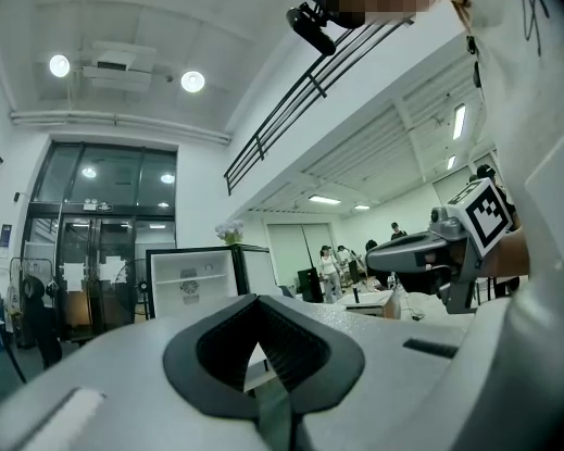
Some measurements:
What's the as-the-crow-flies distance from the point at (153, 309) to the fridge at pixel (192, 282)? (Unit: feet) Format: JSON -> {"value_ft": 1}
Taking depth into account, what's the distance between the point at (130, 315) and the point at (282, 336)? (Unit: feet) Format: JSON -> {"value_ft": 12}
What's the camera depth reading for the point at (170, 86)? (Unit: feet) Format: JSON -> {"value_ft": 9}
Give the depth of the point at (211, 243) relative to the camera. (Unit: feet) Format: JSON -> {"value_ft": 11}
